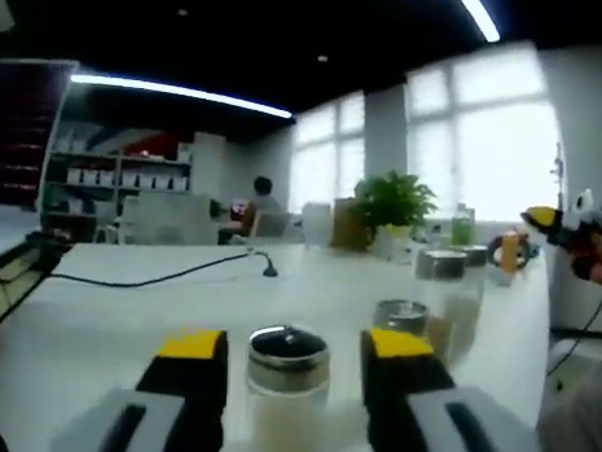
I'd like to know which is nearer the camera: the white worktop @ (108, 333) or the potted plant @ (391, 201).
Answer: The white worktop
I'd like to know which is nearer the camera: the point at (426, 317) or the point at (79, 170).
Answer: The point at (426, 317)
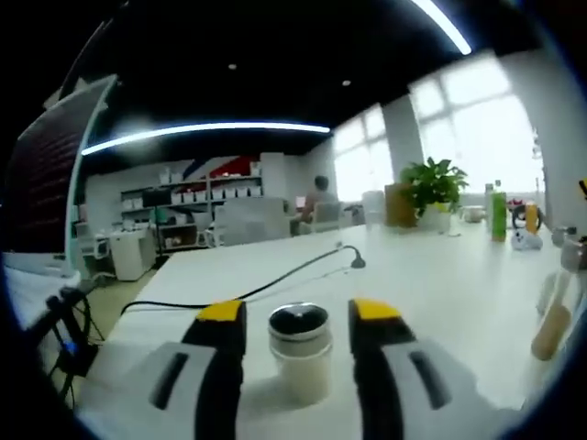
I'd like to know which is nearer the camera: the shiny silver cap @ (299, 320) or the point at (269, 236).
Answer: The shiny silver cap @ (299, 320)
I'd like to know which is nearer the camera: the point at (285, 334) or the white counter @ (440, 284).
Answer: The point at (285, 334)
